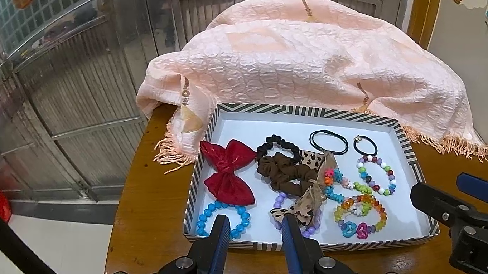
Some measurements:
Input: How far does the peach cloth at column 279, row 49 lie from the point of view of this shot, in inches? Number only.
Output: 13.5
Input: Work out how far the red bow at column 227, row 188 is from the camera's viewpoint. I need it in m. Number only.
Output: 0.273
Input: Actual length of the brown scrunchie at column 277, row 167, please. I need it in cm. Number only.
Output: 7.7
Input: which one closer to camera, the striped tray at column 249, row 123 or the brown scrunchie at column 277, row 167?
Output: brown scrunchie
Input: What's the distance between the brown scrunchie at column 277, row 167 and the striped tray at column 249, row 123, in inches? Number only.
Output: 4.9
